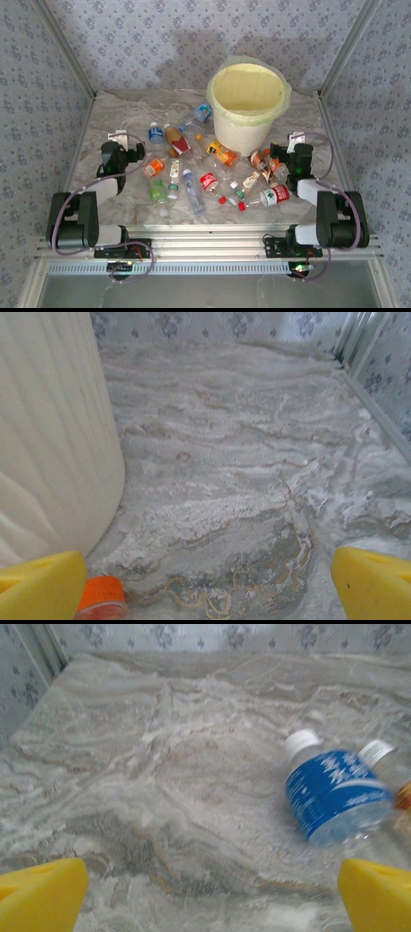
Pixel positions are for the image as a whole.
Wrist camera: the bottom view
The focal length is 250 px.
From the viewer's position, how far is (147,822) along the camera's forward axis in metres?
0.219

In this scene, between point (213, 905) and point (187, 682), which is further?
point (187, 682)

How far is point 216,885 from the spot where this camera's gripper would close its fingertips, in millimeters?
102

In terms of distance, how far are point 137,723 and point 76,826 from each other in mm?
142

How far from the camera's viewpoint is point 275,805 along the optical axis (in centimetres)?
22.8

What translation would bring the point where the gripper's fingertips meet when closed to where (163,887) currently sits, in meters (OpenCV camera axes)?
(-0.034, 0.045, 0.091)

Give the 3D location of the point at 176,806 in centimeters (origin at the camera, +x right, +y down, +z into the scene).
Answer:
(-2.9, 2.6, 22.8)

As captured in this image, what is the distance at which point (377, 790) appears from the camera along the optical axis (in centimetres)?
16.2

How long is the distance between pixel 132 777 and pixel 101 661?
0.857 ft

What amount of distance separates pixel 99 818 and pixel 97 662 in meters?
0.299

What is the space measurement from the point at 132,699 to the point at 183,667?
0.105m

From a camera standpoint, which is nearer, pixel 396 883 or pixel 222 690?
pixel 396 883

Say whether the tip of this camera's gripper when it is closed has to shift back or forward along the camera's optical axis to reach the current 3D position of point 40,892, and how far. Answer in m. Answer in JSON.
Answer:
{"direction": "back", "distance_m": 0.022}

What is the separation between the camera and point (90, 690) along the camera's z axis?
0.351m

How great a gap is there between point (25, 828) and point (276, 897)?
0.703ft

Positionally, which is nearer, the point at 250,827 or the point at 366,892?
the point at 366,892

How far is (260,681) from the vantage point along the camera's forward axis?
36.0 centimetres

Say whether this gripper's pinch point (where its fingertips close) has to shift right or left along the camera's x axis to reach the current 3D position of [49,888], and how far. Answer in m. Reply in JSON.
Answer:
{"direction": "left", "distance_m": 0.049}

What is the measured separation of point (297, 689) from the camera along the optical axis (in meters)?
0.346

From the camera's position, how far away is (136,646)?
41.7cm

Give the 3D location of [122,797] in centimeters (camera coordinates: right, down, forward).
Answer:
(-8.1, 1.7, 23.6)

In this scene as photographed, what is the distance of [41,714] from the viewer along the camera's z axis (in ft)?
1.047

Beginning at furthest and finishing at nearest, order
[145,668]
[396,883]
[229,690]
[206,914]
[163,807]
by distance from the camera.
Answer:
[145,668], [229,690], [163,807], [206,914], [396,883]

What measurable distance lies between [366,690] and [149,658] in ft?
1.076

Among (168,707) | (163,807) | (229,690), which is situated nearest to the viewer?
(163,807)

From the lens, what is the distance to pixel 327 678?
0.364 metres

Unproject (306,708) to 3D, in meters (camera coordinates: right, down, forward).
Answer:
(0.125, -0.089, 0.319)
